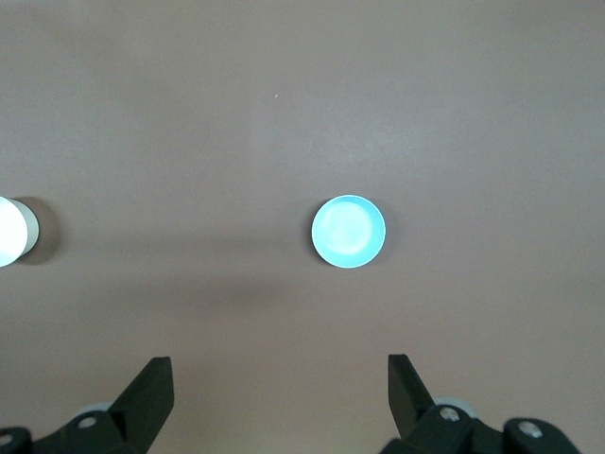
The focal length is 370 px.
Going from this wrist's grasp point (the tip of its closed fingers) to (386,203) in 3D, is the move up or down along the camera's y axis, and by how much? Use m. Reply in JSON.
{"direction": "up", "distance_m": 0.103}

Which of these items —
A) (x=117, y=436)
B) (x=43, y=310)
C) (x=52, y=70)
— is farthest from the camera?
(x=43, y=310)

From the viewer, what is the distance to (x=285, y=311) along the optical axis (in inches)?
26.04

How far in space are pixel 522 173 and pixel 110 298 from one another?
0.763 m

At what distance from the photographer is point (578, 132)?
625 mm

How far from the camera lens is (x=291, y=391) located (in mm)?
682

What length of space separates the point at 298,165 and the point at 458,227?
0.989ft

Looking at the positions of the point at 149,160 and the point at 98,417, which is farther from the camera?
the point at 149,160

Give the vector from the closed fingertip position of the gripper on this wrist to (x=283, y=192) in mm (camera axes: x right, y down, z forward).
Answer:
(-27, -122, 469)

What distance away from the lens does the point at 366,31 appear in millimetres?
599

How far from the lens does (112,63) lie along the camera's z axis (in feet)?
1.971

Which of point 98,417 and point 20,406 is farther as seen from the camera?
point 20,406

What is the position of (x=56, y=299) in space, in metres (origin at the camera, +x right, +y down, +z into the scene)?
(-0.448, 0.128, 0.652)

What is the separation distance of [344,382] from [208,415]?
26.4 centimetres

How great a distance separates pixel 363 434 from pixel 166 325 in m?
0.425

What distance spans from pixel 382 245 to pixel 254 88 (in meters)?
0.346

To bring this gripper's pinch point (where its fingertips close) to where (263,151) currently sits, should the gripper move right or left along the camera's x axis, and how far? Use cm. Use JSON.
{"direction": "left", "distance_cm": 6.0}

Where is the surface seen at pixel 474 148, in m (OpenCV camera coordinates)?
(0.291, -0.138, 0.626)

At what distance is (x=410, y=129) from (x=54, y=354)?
2.484ft

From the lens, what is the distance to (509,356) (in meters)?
0.678

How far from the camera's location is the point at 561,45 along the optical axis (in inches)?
23.85

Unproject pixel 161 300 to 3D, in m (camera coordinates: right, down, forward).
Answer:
(-0.259, 0.129, 0.656)

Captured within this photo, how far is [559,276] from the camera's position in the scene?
0.658 metres

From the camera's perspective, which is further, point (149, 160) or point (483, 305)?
point (483, 305)

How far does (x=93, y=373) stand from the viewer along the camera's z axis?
0.672 m

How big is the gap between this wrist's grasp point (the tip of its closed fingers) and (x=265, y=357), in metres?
0.543

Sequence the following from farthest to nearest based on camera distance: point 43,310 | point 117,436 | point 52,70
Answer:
1. point 43,310
2. point 52,70
3. point 117,436
